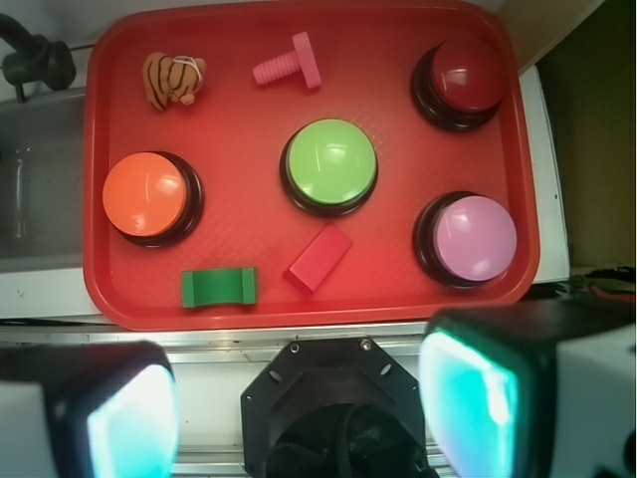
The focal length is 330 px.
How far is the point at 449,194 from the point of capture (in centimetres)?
29.1

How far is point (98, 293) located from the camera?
0.281 meters

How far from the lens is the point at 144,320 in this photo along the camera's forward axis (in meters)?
0.281

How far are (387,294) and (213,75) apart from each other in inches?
10.24

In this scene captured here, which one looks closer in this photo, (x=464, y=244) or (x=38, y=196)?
(x=464, y=244)

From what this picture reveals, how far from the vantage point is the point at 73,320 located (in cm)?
29.6

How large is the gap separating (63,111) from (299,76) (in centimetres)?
24.4

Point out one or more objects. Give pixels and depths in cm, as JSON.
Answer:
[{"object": "small pink toy bolt", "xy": [290, 63], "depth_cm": 28.7}, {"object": "red tray", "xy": [105, 149], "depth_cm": 29.7}, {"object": "pink button", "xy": [475, 237], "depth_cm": 26.5}]

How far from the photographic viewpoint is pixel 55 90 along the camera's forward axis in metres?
0.312

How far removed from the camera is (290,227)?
29.5cm

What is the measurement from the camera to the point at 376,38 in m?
0.308

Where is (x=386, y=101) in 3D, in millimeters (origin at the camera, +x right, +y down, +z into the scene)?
(79, -134, 304)

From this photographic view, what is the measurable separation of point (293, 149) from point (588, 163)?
275mm

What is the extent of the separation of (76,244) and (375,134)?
12.05 inches

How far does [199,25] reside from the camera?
0.304 m

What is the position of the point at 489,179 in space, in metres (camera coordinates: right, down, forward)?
(0.175, -0.060, 0.301)
